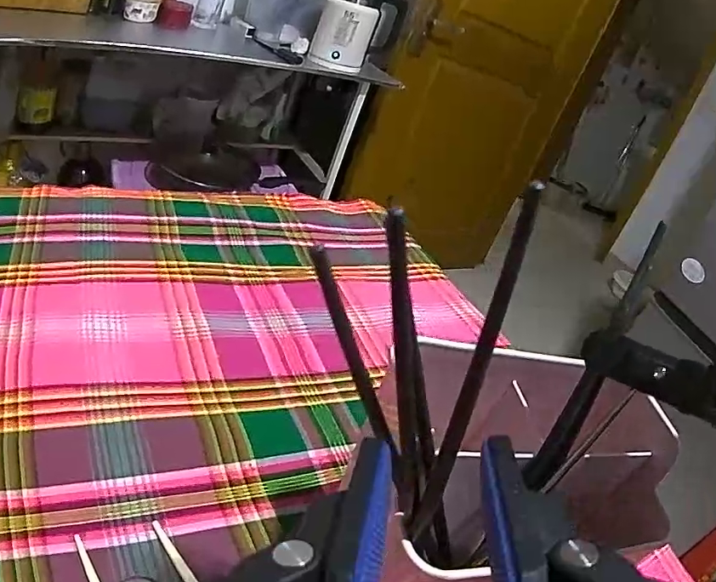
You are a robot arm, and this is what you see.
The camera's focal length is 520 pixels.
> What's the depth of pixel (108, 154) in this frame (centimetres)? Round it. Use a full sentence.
Seen from the camera, pixel (108, 154) lies at a depth of 136 cm.
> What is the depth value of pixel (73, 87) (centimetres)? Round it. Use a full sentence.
The camera is separated from pixel (73, 87) by 121 cm.
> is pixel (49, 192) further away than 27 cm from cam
Yes
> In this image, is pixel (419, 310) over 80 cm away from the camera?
No
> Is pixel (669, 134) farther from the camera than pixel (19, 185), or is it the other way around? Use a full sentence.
Depth comparison of pixel (669, 134) and pixel (19, 185): the farther is pixel (669, 134).
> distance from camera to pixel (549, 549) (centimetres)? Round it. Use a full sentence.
Along the camera's viewing axis, pixel (549, 549) is 8 cm out.
